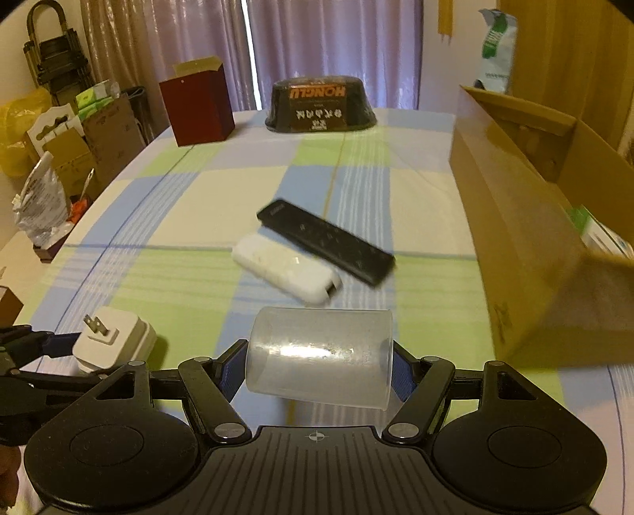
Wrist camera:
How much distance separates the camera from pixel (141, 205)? approximately 38.1cm
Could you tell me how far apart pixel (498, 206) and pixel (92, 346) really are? approximately 34.7cm
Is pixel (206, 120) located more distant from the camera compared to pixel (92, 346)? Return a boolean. true
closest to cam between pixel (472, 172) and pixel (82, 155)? pixel (472, 172)
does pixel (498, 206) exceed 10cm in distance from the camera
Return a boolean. true
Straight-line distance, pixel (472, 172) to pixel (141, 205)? approximately 44.7cm
